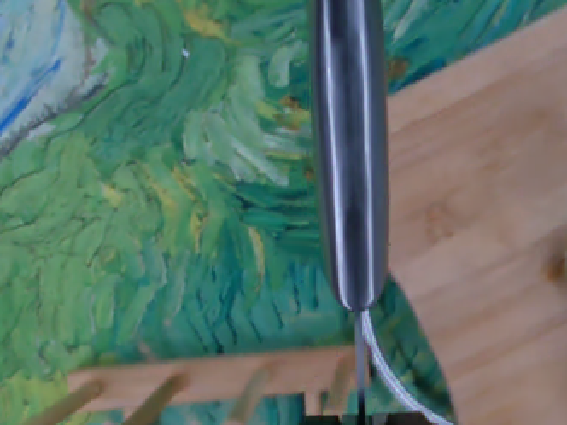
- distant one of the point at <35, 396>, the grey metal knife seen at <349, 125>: The point at <35, 396>
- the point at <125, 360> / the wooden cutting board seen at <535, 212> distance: 21.9cm
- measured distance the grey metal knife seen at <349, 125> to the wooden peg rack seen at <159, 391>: 23.8cm
